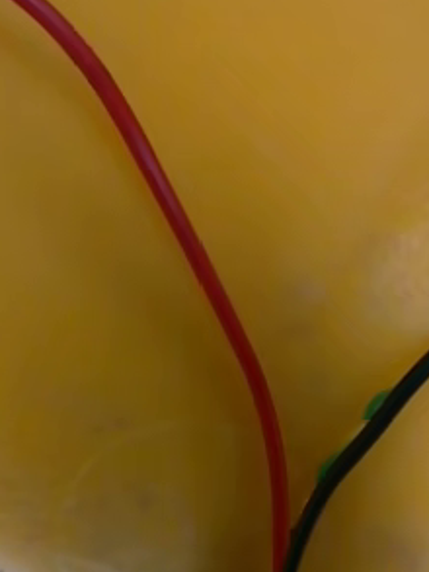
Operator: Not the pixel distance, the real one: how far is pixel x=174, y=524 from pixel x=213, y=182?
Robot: 4.3cm
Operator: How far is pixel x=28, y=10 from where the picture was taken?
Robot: 7.8cm
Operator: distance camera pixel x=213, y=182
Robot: 8.4cm
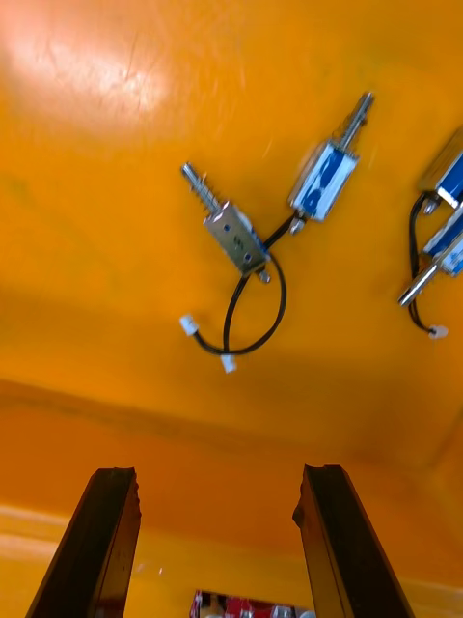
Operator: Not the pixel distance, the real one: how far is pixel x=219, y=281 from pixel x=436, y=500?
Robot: 17.4cm
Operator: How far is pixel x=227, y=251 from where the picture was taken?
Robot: 15.9cm
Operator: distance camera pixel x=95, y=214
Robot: 16.7cm
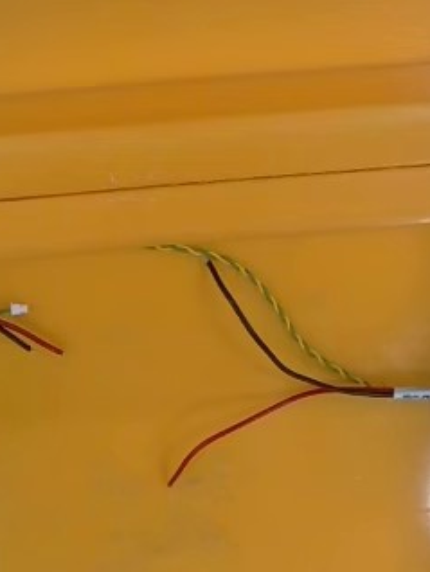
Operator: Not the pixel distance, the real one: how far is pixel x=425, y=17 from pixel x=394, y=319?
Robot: 10.2cm
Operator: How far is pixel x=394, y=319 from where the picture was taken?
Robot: 26.3cm
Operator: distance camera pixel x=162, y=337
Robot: 25.7cm
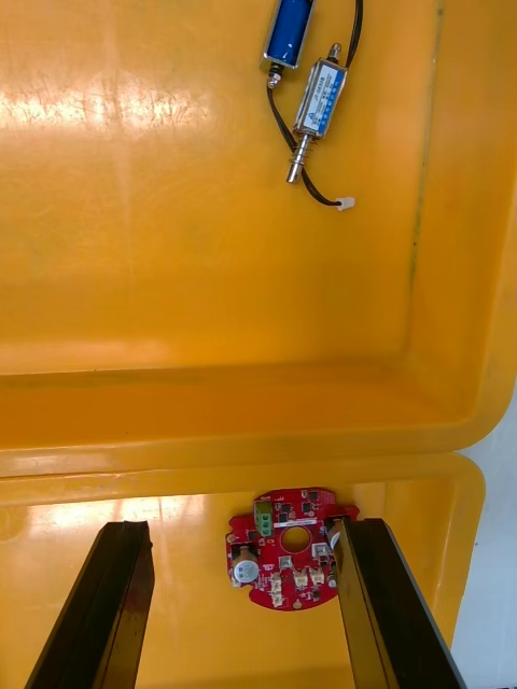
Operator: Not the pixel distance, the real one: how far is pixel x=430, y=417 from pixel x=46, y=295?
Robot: 20.1cm
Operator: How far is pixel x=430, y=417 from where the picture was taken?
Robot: 19.4cm
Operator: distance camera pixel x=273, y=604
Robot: 28.1cm
